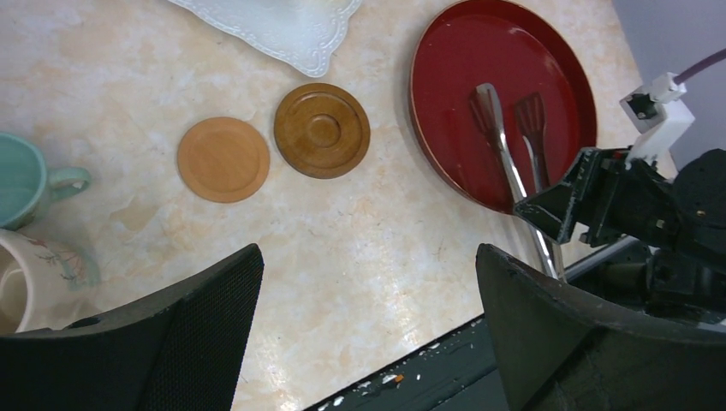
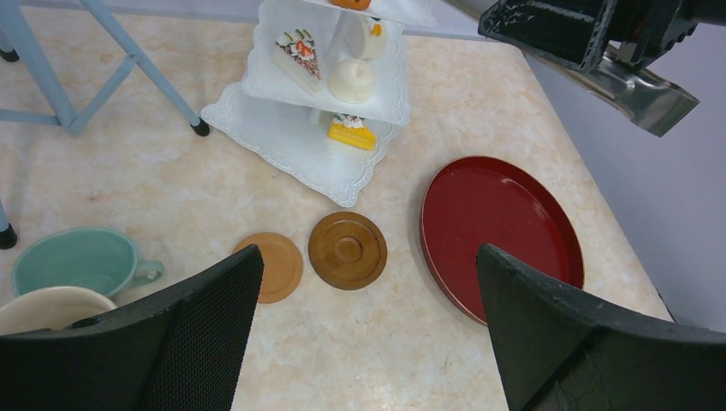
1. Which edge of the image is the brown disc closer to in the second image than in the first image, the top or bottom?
bottom
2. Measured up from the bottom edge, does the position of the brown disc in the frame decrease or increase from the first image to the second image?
decrease
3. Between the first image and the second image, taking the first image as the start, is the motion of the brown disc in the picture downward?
yes
